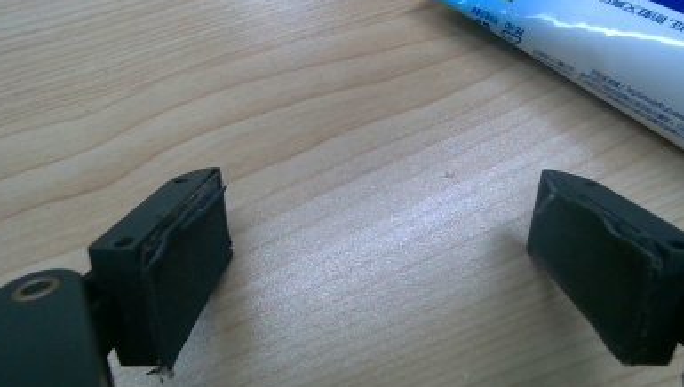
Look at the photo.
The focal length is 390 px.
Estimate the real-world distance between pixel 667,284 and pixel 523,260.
Around 4.3 cm
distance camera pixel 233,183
Around 11.3 cm
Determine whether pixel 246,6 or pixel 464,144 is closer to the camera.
Pixel 464,144
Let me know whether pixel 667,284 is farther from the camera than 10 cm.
No
